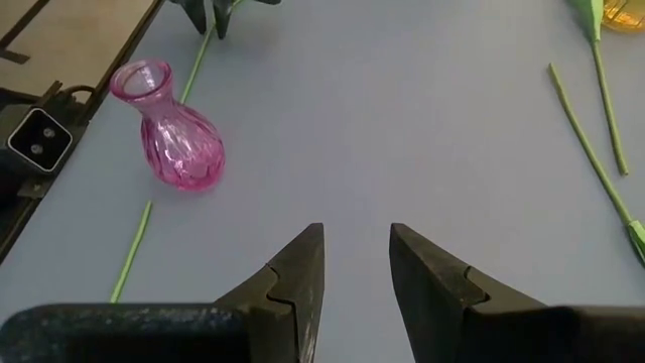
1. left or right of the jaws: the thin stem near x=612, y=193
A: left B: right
B: right
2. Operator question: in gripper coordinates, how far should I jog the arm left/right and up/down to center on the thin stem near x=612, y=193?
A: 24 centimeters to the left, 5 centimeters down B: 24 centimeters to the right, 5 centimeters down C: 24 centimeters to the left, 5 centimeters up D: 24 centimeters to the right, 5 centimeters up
B: 24 centimeters to the right, 5 centimeters down
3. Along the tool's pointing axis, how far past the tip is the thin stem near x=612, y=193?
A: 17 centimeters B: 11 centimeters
A: 17 centimeters
